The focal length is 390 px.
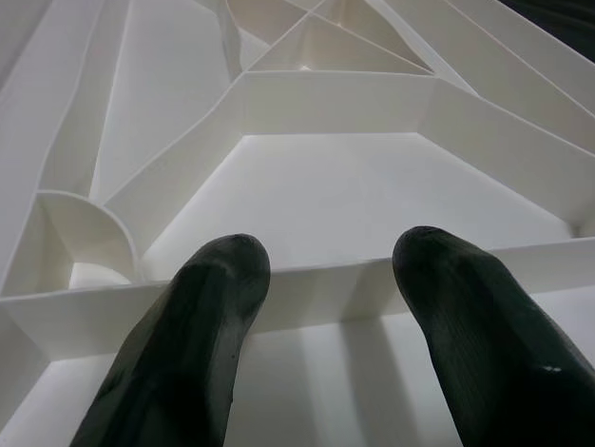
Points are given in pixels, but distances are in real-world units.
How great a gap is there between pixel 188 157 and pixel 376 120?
0.352ft

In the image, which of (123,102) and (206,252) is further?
(123,102)

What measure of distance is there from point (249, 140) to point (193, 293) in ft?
0.434

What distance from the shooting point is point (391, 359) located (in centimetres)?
11.9

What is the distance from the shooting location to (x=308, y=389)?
111 mm

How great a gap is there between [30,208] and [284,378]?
83mm

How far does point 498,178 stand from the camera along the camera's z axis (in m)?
0.198

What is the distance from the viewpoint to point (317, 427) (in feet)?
0.341

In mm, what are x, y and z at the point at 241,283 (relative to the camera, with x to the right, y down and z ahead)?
(-12, 13, 82)

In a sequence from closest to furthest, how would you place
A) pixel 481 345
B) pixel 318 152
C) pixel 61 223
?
pixel 481 345, pixel 61 223, pixel 318 152

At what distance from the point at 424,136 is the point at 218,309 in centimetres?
18.2

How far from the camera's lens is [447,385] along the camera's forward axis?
7.4 cm

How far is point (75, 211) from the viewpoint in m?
0.108

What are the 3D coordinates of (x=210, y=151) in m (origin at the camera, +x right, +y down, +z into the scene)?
(-0.036, -0.030, 0.160)

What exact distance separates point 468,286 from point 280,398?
0.064m

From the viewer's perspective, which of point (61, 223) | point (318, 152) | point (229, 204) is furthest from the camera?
point (318, 152)

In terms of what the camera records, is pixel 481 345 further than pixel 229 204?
No

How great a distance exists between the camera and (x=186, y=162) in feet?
0.470

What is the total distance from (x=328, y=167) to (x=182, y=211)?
0.073m

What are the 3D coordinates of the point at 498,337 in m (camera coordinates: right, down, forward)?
(0.031, 0.018, 0.060)

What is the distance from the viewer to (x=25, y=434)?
0.307 ft

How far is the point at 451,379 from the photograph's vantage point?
73 mm

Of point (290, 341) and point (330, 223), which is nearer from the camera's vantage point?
point (290, 341)
